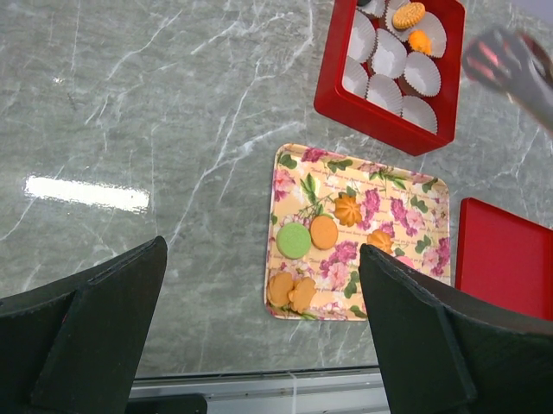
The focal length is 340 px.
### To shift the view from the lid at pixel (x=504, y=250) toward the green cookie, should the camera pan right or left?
Left

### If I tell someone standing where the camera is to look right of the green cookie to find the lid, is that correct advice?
Yes

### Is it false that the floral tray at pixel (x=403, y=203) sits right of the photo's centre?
No

